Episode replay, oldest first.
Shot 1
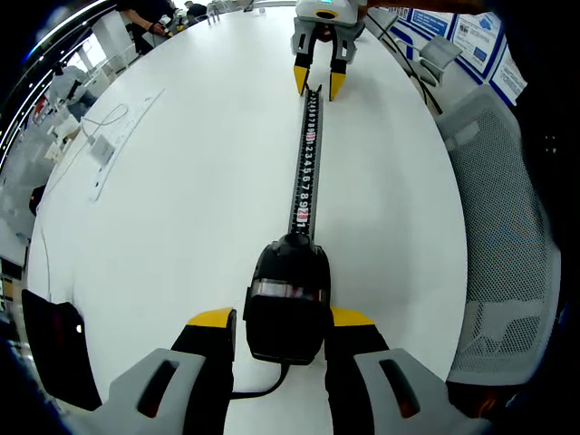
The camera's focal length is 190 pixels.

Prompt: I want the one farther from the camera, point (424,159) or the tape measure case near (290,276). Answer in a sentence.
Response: The farther one is point (424,159).

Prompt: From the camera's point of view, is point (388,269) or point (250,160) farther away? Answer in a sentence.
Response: I'd go with point (250,160).

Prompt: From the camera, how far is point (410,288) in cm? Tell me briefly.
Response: Depth: 16.7 cm.

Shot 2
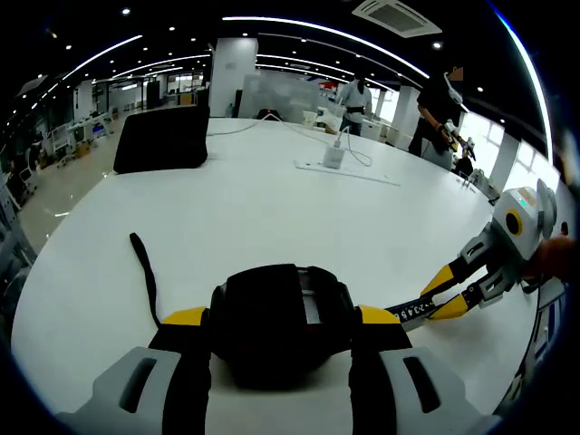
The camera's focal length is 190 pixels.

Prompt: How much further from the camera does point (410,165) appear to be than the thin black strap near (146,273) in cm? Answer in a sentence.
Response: The gap is 58.3 cm.

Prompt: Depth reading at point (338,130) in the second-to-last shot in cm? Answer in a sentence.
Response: That's 23.5 cm.

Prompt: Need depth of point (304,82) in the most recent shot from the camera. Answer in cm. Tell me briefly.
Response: Somewhere near 92.7 cm.

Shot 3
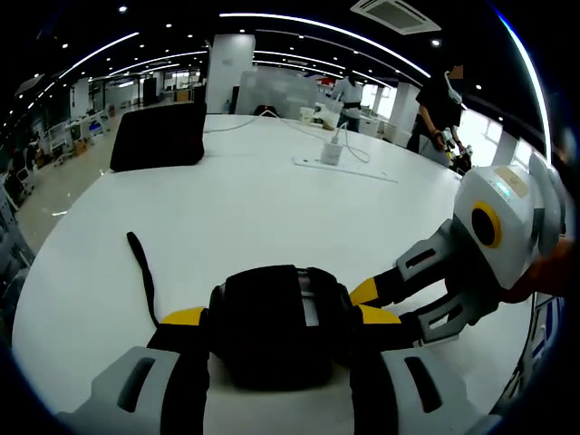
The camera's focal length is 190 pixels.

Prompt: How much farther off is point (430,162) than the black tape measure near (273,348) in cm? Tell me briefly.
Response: Around 93.2 cm, I think.

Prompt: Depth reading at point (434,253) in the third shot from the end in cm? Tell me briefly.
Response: Roughly 17.7 cm from the viewpoint.

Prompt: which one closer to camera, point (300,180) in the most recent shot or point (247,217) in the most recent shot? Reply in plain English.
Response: Point (247,217) in the most recent shot, by the look of it.

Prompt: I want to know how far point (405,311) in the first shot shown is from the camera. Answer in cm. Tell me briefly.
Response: 15.9 cm, roughly.

